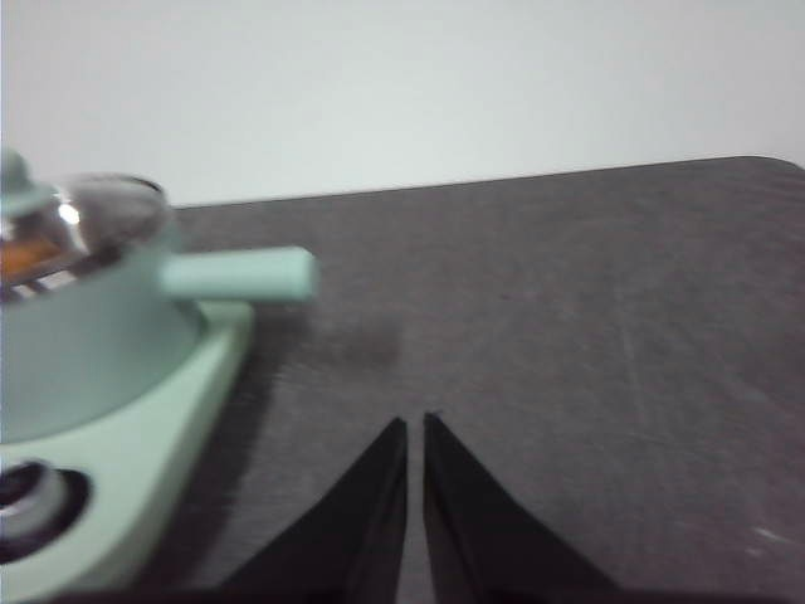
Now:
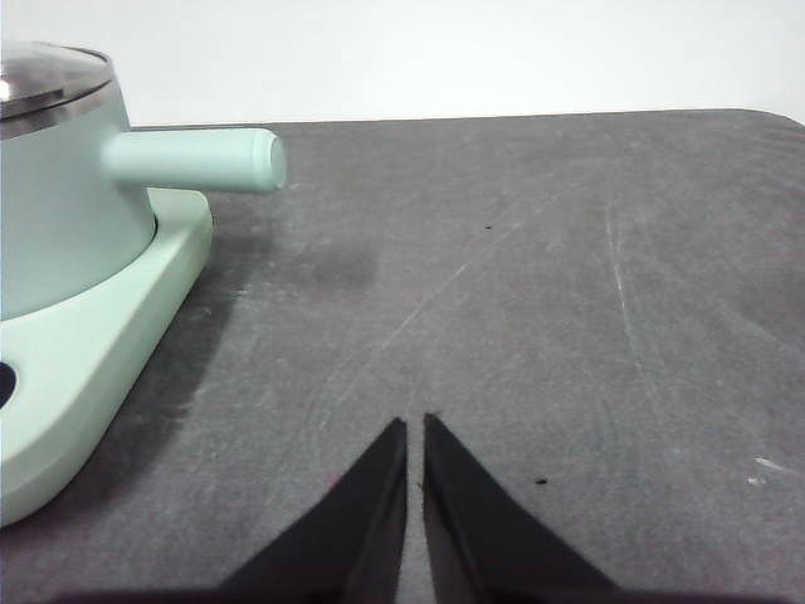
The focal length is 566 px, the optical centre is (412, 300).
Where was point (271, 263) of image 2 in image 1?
[304, 344]
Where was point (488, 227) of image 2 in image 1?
[504, 297]
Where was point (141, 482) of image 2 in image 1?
[200, 568]
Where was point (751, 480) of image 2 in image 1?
[750, 550]
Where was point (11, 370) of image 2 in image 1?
[84, 476]
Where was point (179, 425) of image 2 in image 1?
[229, 513]
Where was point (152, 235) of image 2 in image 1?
[199, 334]
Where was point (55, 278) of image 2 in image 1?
[122, 387]
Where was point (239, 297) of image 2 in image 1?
[277, 380]
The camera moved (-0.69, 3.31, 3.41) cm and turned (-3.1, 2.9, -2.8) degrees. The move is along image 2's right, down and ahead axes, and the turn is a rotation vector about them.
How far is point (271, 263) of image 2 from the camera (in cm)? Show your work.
In image 1: (304, 344)
Lens distortion: small
Without the rotation = (304, 344) rotated by (3.1, -2.9, 2.8) degrees = (273, 308)
Disparity in y = 308 - 263 = 45 px
Pixels from centre = 308 - 300 = 8 px
Depth = (focal length * move down - pixels from centre * move ahead) / disparity = (566 * 3.31 - 8 * 3.41) / 45 = (1873.46 - 27.28) / 45 = 1846.18 / 45 = 41.0 cm
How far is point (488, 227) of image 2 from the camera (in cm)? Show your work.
In image 1: (504, 297)
Lens distortion: small
Without the rotation = (504, 297) rotated by (3.1, -2.9, 2.8) degrees = (476, 270)
Disparity in y = 270 - 227 = 43 px
Pixels from centre = 270 - 300 = -30 px
Depth = (focal length * move down - pixels from centre * move ahead) / disparity = (566 * 3.31 - (-30) * 3.41) / 43 = (1873.46 - (-102.3)) / 43 = 1975.76 / 43 = 45.9 cm
